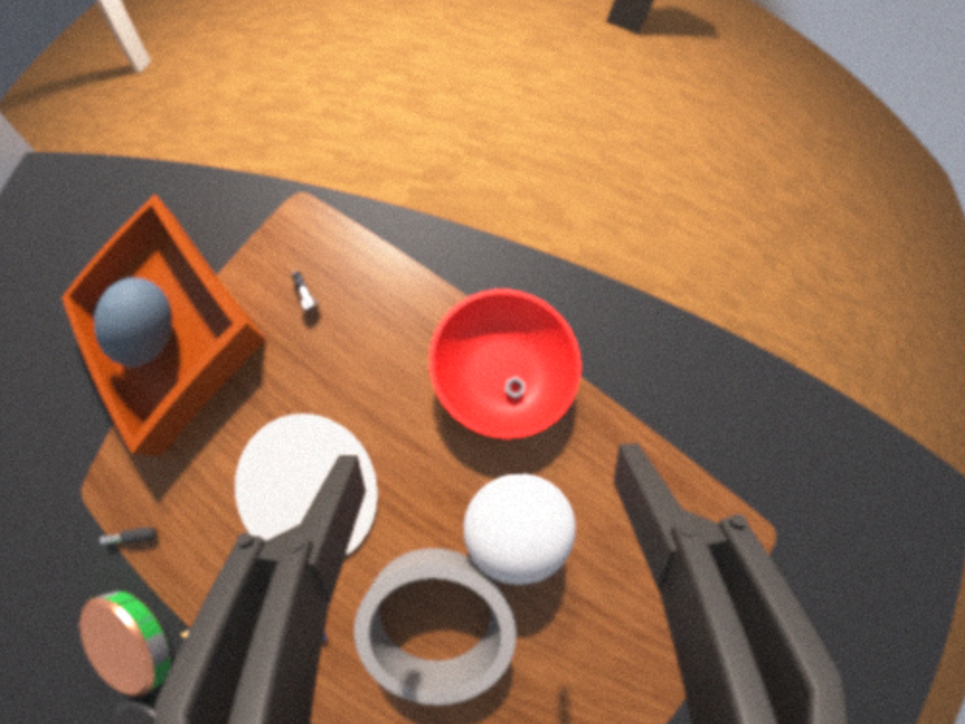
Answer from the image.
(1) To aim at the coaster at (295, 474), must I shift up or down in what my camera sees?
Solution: Down.
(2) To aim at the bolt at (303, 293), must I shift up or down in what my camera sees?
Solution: Up.
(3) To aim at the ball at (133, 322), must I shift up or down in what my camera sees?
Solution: Up.
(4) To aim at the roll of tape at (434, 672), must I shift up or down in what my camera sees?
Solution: Down.
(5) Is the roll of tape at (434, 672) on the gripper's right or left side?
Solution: Left.
